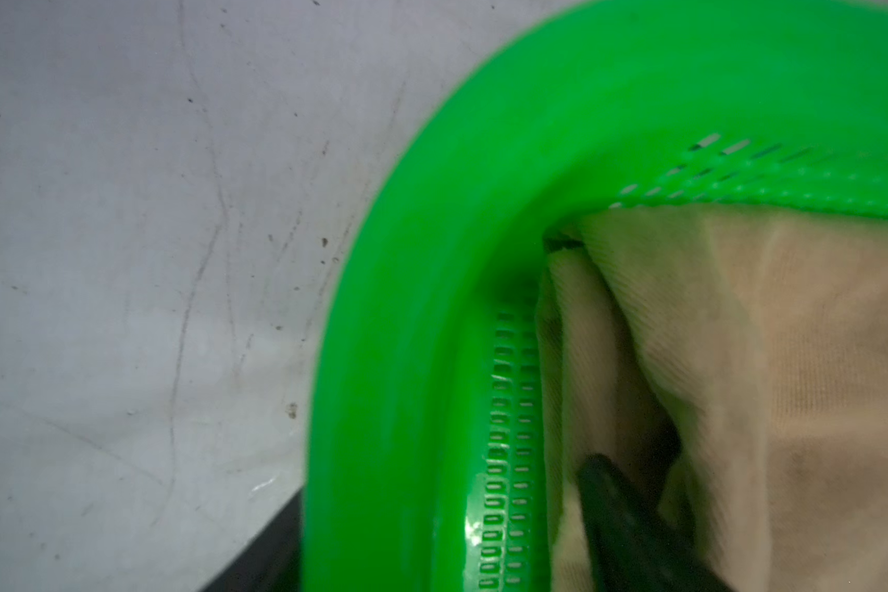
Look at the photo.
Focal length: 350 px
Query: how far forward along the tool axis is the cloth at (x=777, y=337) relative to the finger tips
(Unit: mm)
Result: Around 25 mm to go.
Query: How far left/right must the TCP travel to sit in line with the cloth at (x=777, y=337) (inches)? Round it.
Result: That's 4 in to the right.
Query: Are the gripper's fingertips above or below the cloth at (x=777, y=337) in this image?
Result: The gripper's fingertips appear below the cloth at (x=777, y=337) in the image.
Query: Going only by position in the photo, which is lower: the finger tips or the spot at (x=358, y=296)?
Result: In the photo, the finger tips appear lower than the spot at (x=358, y=296).
